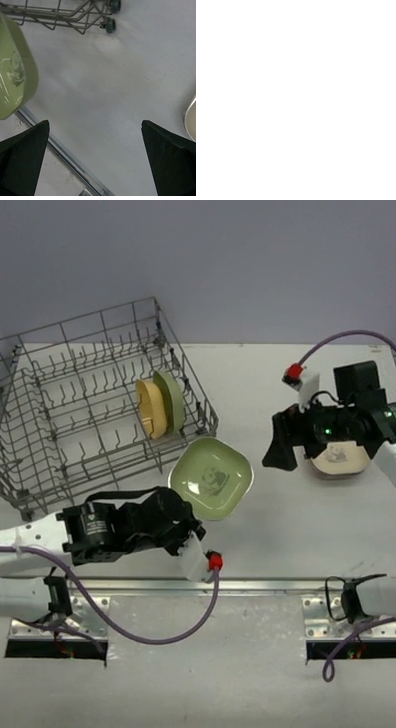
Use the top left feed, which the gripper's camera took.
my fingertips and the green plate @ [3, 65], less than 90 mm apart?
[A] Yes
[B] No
B

